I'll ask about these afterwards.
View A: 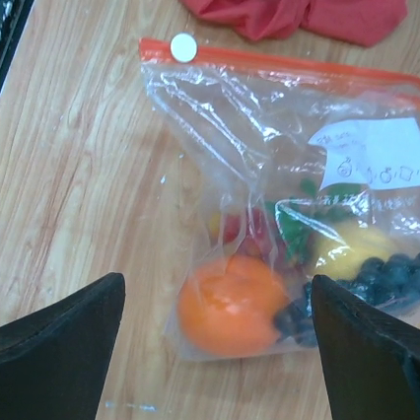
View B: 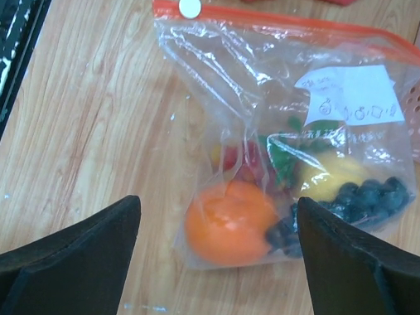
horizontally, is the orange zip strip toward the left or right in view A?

right

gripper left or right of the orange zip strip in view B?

left

